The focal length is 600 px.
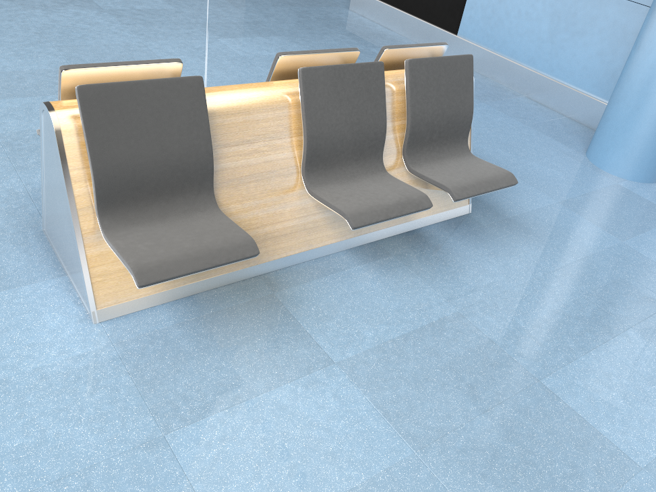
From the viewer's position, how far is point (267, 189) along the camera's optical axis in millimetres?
2771

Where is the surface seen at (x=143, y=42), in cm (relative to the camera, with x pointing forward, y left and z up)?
(529, 163, 180)

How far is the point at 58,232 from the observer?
2.60 m

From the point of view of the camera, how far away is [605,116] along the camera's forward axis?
14.8 feet

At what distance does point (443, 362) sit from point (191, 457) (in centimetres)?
113

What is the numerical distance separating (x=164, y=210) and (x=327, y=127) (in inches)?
33.9

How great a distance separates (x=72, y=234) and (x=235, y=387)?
891 millimetres

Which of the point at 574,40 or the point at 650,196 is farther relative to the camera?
the point at 574,40

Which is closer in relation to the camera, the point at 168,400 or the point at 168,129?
the point at 168,400

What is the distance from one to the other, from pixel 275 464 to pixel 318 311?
827 mm

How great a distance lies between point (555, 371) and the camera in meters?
2.62

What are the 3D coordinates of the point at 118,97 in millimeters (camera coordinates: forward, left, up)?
(2222, 778, 551)

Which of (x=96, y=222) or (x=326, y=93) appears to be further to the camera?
(x=326, y=93)

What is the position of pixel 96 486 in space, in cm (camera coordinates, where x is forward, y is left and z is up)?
(186, 72, -75)

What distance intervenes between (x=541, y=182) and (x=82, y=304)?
3.12 meters

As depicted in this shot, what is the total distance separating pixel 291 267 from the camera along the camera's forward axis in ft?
9.63

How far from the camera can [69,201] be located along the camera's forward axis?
226 cm

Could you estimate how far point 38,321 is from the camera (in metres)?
2.39

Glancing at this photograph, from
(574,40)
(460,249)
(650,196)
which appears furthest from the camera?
(574,40)

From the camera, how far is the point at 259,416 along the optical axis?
217 cm

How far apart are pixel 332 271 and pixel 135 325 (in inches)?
38.4

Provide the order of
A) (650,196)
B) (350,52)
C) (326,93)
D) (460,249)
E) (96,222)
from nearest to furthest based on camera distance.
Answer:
(96,222) → (326,93) → (350,52) → (460,249) → (650,196)

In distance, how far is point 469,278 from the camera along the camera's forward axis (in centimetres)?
310
